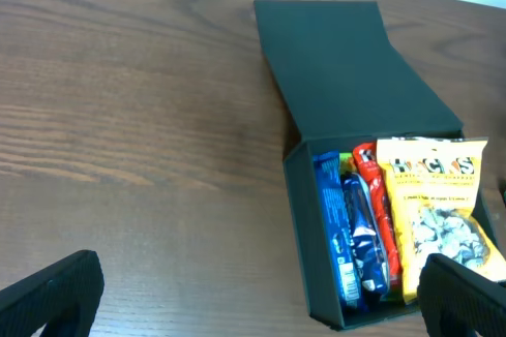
Question: For the next grasp on the yellow bag at 432,166, shift left or shift right?
Answer: right

Question: Along the approach direction, how far must the gripper still advance to reach the yellow bag at 432,166?
Answer: 25.0 cm

